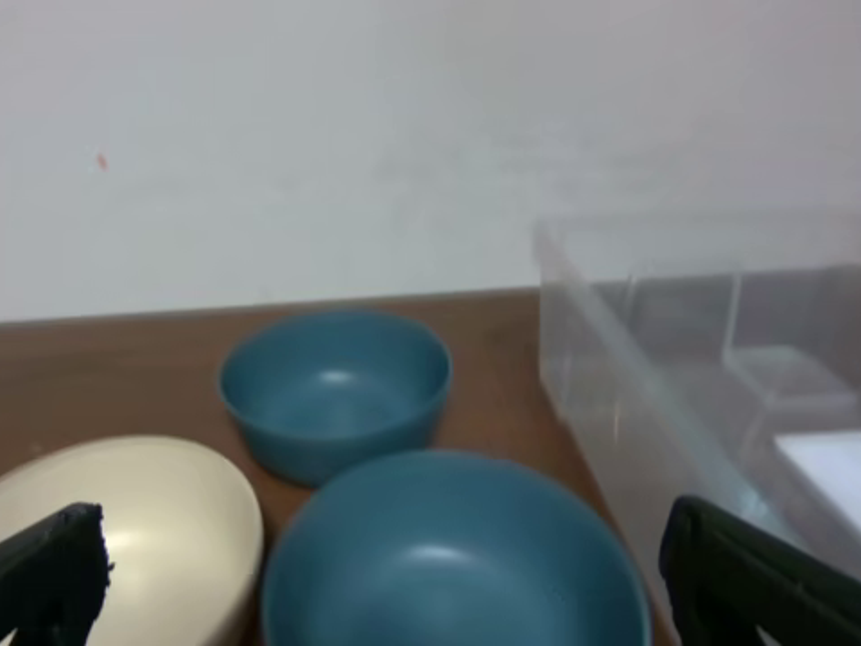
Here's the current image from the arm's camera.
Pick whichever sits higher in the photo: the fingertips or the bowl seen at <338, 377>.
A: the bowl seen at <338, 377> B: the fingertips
A: the bowl seen at <338, 377>
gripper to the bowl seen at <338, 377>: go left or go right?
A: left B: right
A: left
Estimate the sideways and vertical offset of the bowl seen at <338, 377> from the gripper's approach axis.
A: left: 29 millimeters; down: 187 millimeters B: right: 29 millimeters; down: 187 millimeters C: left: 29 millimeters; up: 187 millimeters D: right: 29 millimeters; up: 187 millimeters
A: left: 29 millimeters; down: 187 millimeters
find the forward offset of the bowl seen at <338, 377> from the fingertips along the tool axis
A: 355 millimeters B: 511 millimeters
A: 355 millimeters
